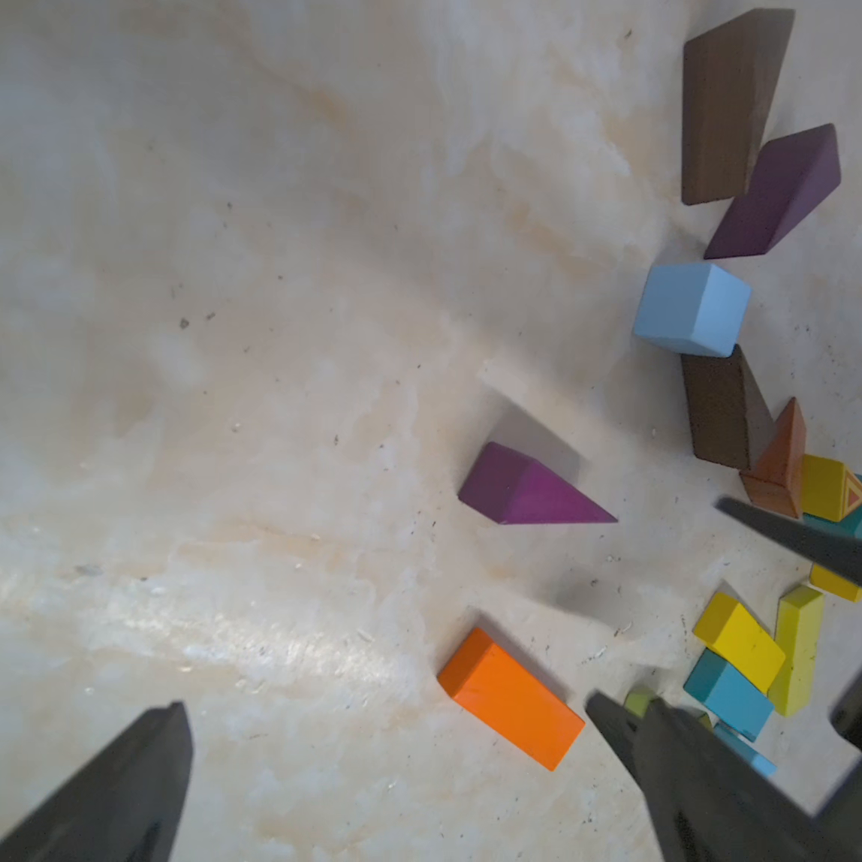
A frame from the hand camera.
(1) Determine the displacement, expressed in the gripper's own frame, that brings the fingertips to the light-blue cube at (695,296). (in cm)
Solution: right by 12.2, then up by 4.3, then forward by 14.9
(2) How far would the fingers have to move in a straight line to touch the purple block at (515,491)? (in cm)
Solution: 10.7
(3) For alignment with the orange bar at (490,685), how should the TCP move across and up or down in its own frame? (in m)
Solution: right by 0.039, then down by 0.100
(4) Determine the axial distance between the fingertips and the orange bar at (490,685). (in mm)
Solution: 88
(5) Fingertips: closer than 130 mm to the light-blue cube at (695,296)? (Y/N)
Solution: N
